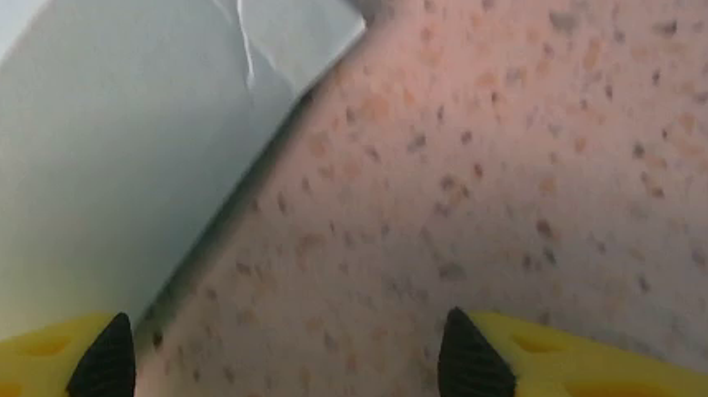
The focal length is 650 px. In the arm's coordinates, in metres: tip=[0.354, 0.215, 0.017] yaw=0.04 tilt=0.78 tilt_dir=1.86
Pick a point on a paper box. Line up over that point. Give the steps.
Paper box: pixel (32, 40)
Going straight down, the gripper lands at: (300, 341)
Offset right in the image ≈ -0.025 m
Offset up in the image ≈ 0.037 m
Image right, in the arm's axes = (cos(yaw), sin(yaw)) = (cos(0.04), sin(0.04)) = (0.999, 0.040)
Image up, in the arm's axes = (-sin(yaw), cos(yaw)) = (-0.040, 0.999)
Move = offset right × image right + offset up × image up = -0.025 × (0.999, 0.040) + 0.037 × (-0.040, 0.999) = (-0.026, 0.036) m
Goal = tip + move = (0.354, 0.215) + (-0.026, 0.036) = (0.328, 0.251) m
Length of the move = √((-0.026)² + 0.036²) = 0.044 m
Already lined up (within 0.02 m)? 0.044 ≥ 0.02, so no
